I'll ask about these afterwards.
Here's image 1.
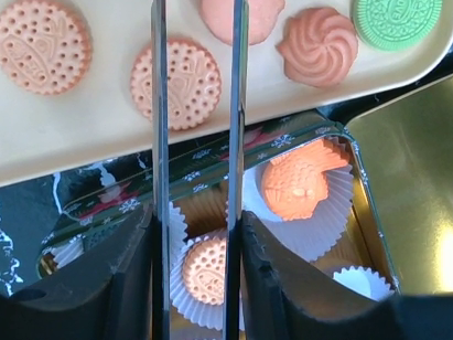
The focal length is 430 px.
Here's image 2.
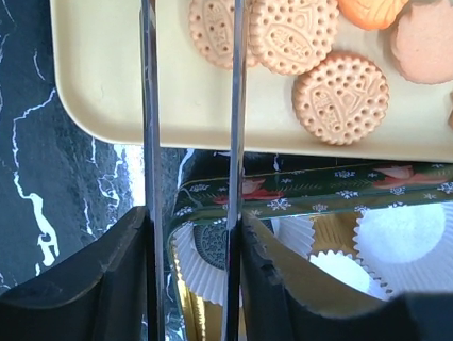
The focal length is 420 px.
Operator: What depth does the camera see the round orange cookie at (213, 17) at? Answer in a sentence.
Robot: The camera is 20.4 cm from the round orange cookie at (213, 17).
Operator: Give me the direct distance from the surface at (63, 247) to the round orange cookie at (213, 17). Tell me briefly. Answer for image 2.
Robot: Close to 17.2 cm.
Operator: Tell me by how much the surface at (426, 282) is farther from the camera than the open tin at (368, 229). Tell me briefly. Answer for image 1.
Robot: by 5.6 cm
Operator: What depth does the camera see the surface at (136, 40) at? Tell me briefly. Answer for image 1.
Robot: 22.3 cm from the camera.
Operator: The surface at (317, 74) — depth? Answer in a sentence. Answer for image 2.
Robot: Its depth is about 21.4 cm.
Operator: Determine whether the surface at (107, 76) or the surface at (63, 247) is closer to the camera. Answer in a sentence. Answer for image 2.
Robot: The surface at (107, 76) sits closer.
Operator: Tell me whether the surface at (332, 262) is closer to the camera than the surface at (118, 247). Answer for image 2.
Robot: No
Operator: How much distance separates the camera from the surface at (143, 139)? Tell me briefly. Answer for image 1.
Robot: About 24.0 cm.
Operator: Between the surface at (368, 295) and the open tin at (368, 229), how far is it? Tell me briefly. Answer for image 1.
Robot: Estimated: 4.2 cm.
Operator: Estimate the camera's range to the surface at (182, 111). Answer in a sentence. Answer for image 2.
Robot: The camera is 23.1 cm from the surface at (182, 111).
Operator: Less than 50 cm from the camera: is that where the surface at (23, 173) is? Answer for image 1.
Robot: Yes
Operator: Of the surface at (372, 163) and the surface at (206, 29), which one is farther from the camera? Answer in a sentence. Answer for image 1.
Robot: The more distant is the surface at (372, 163).
